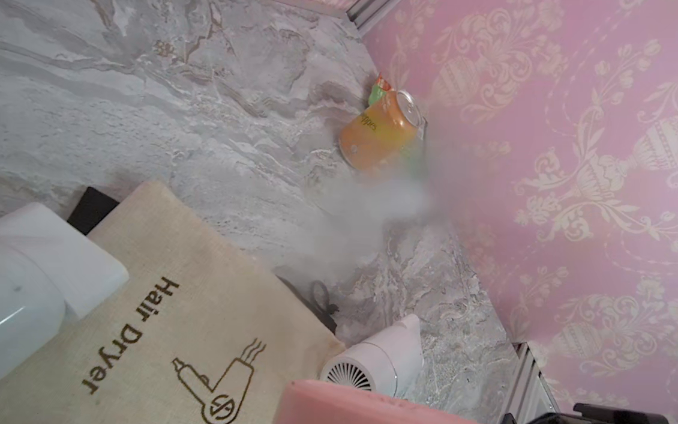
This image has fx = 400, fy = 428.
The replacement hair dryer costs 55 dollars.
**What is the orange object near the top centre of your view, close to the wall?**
It is a drinks can.

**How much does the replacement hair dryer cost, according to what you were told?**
The replacement hair dryer costs 55 dollars.

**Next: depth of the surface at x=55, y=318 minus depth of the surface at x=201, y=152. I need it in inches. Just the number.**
-7.4

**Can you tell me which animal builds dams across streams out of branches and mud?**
Beavers build dams across streams out of branches and mud.

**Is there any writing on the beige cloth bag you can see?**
Yes, there is writing on the beige cloth bag.

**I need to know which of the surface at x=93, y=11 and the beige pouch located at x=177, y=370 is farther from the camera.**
surface at x=93, y=11

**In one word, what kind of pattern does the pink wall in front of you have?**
Floral

